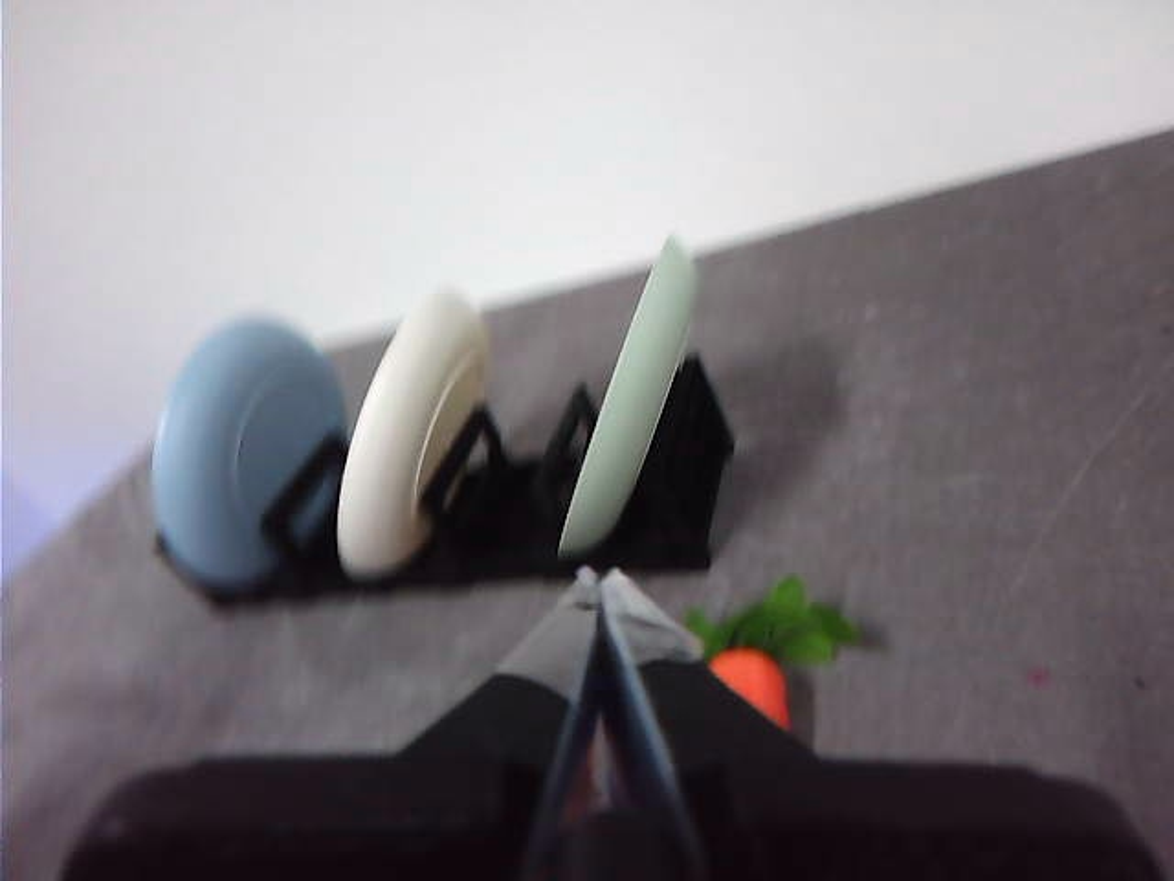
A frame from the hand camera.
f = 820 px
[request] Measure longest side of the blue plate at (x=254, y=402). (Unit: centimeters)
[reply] around 17.3 cm
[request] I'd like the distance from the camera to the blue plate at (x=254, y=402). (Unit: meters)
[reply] The camera is 0.536 m from the blue plate at (x=254, y=402).
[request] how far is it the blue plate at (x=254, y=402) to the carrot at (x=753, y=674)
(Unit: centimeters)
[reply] It's about 36.0 cm.
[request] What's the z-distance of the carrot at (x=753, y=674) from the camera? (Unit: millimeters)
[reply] Maybe 366 mm.
